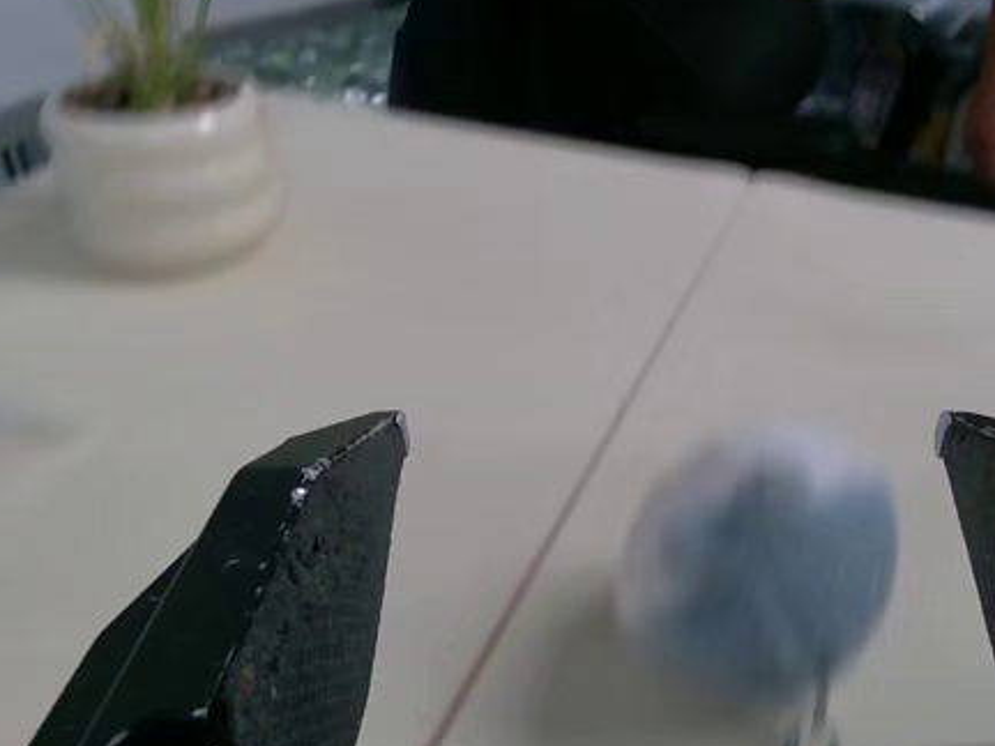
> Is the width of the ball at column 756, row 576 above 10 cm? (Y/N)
N
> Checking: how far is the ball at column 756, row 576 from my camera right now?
It's 203 mm away.
